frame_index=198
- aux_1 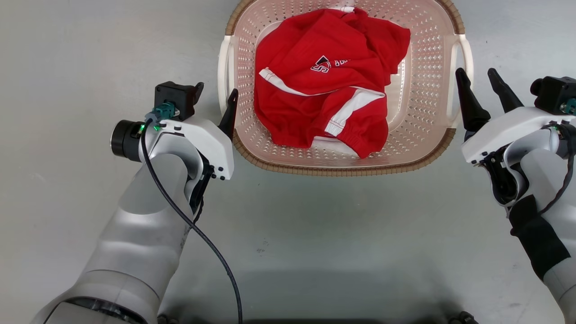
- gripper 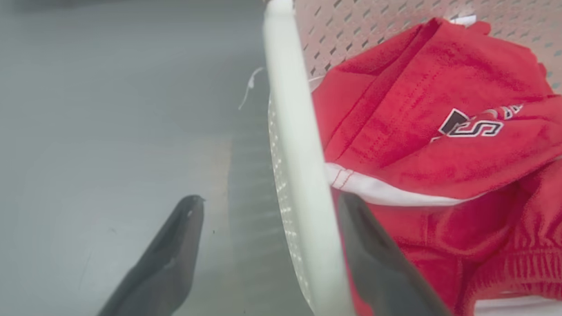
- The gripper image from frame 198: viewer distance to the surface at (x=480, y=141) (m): 0.191
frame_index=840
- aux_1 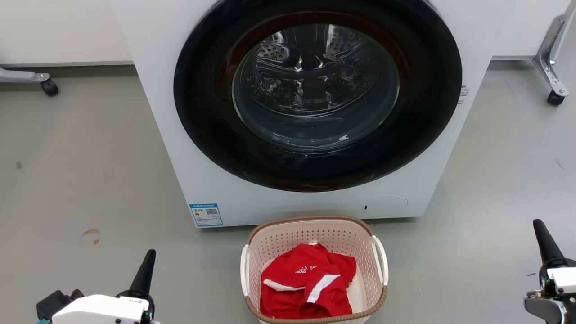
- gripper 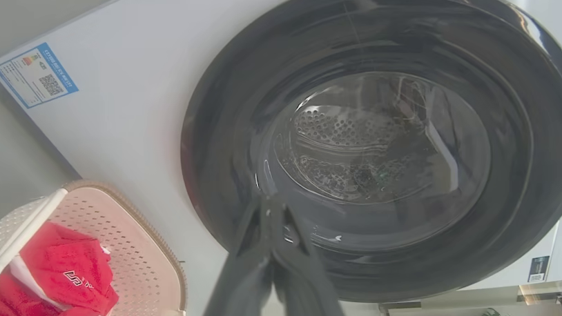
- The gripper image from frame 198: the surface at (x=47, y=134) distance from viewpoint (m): 0.237
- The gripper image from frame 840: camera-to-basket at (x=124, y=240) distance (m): 0.535
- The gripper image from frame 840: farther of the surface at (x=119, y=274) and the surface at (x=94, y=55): surface at (x=119, y=274)
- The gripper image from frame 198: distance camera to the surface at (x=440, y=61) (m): 0.207
